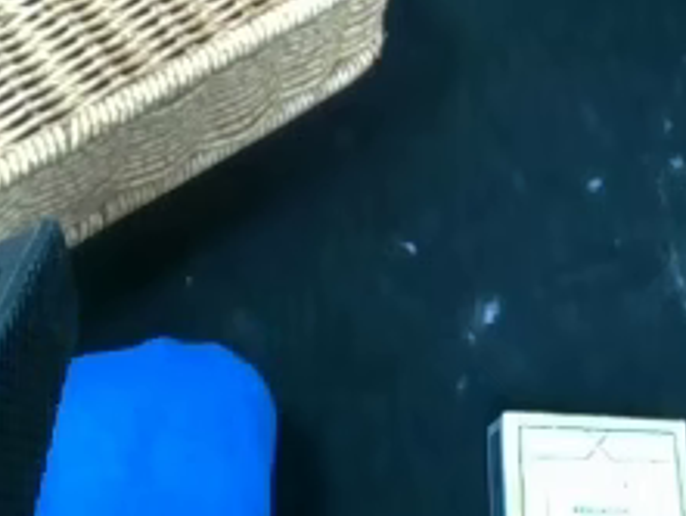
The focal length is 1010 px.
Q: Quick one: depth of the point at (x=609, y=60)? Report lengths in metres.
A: Roughly 0.388 m.
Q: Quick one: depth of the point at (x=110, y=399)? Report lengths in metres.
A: Roughly 0.255 m.
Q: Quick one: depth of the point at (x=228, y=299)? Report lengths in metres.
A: Roughly 0.327 m.
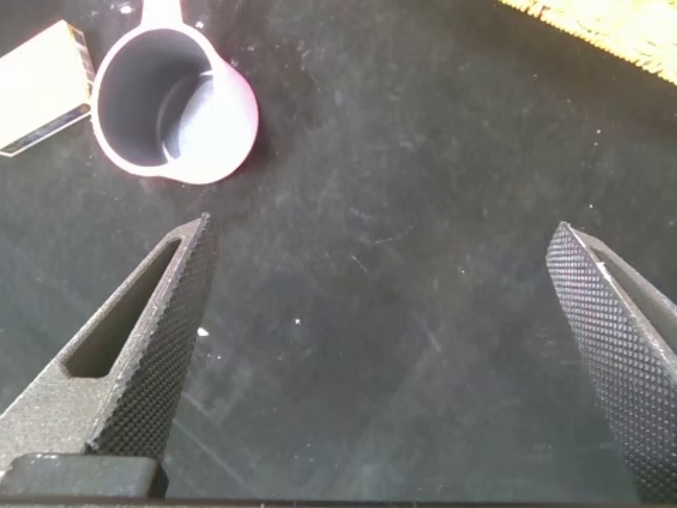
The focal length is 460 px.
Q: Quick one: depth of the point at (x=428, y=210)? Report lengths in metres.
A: Roughly 0.269 m.
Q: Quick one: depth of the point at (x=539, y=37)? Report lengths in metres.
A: Roughly 0.253 m.
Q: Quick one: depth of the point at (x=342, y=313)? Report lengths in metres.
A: Roughly 0.284 m.
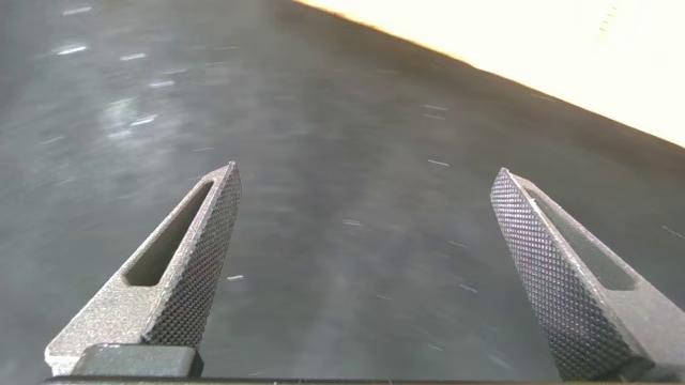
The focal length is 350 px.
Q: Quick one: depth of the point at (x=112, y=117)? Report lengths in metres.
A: Roughly 0.305 m.
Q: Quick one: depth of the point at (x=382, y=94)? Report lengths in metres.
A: Roughly 0.260 m.
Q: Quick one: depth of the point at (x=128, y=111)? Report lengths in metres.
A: Roughly 0.302 m.
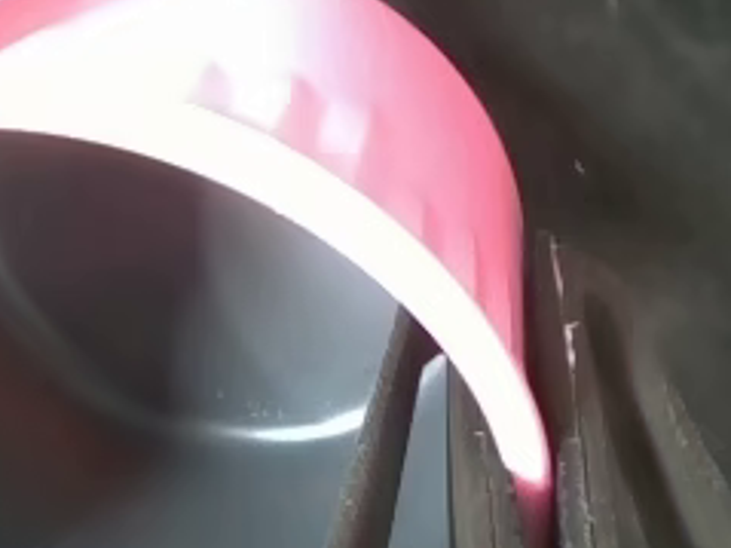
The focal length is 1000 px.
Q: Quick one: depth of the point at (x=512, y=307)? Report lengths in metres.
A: Roughly 0.083 m.
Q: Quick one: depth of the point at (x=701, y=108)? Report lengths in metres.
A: Roughly 0.143 m.
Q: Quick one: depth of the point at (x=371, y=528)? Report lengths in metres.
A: Roughly 0.073 m.
